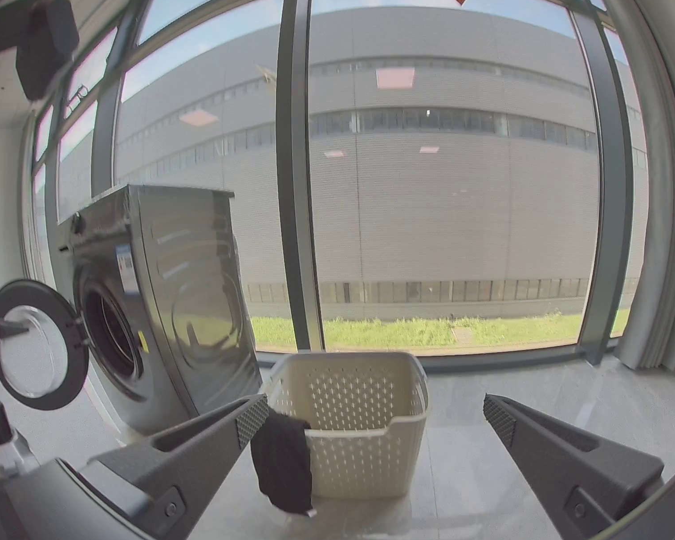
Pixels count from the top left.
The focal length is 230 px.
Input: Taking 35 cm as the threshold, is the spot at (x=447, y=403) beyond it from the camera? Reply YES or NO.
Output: YES
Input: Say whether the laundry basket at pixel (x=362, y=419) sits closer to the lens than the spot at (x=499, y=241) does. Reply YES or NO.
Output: YES
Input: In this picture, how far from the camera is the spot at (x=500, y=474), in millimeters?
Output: 418
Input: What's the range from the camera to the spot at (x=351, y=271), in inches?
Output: 38.1
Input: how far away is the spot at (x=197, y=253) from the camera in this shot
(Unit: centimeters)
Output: 62.1
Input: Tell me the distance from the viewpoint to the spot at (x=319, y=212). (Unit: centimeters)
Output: 93.2
